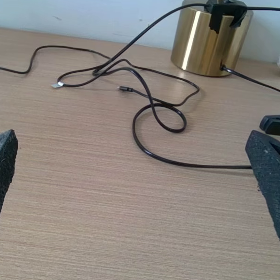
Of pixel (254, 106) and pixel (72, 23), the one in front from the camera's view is pixel (254, 106).
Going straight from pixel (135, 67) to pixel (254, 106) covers 202 mm.
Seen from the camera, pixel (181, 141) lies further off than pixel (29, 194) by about 110 mm.
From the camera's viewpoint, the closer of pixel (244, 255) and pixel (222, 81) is pixel (244, 255).
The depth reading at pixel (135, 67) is 527 mm.
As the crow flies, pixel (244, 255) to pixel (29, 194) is 197 mm.
